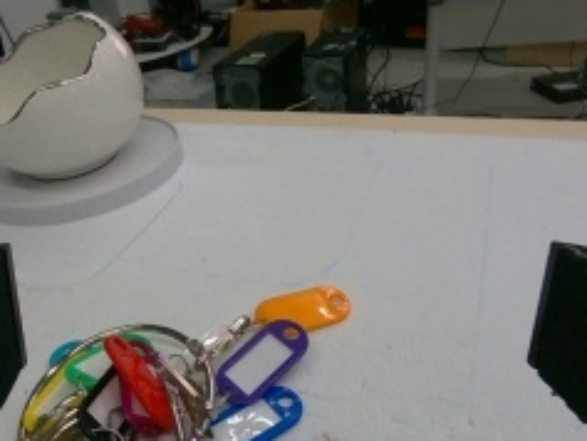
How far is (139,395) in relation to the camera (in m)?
0.198

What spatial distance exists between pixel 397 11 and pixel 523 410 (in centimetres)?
285.7

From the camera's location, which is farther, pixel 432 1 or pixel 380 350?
pixel 432 1

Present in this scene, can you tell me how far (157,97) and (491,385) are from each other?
2544mm

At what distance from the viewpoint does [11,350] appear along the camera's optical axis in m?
0.082

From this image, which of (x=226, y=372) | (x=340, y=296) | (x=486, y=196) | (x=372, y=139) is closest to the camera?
(x=226, y=372)

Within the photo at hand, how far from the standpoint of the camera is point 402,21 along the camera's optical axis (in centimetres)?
282.9

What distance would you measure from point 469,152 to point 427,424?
0.234m

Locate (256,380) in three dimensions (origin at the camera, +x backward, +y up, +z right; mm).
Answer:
(-220, -66, -16)

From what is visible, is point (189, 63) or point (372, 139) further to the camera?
point (189, 63)

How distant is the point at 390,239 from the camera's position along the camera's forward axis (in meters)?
0.314

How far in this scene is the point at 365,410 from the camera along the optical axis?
0.216m

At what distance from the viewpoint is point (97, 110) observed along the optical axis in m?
0.351

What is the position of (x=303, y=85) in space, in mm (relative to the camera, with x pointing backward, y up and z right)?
(-1863, 455, 27)

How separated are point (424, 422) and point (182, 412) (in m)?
0.092

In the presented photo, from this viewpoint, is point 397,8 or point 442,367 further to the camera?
point 397,8

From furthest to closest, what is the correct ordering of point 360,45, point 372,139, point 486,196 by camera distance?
point 360,45 → point 372,139 → point 486,196

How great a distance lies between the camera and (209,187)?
385 millimetres

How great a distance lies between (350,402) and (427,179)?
190 mm

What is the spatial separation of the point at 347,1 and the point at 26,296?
2658 mm

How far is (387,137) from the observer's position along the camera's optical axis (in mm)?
427

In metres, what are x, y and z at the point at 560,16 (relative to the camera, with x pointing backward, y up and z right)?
(-1.953, 0.678, 0.877)

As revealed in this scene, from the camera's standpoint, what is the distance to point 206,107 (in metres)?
2.403
